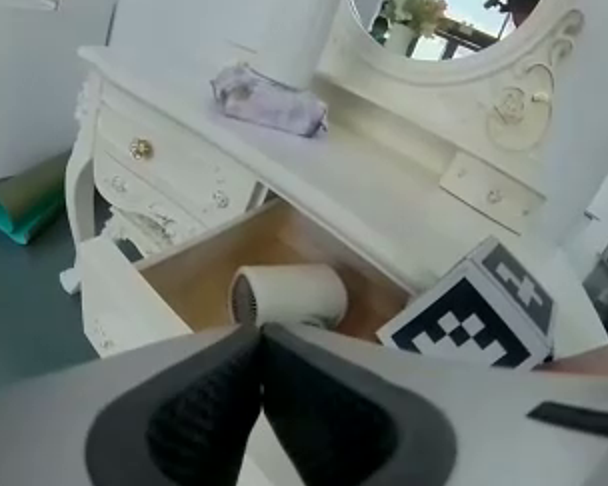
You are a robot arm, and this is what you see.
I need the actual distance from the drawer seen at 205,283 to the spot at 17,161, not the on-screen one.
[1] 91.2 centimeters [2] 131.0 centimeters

2

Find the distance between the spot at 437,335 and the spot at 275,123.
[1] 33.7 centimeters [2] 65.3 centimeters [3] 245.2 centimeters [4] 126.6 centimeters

1

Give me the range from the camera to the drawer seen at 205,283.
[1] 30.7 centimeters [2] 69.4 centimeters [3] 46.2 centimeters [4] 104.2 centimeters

1

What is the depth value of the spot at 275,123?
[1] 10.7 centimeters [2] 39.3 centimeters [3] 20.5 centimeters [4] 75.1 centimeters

2

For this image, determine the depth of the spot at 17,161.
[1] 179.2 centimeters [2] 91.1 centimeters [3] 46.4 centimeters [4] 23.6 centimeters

2

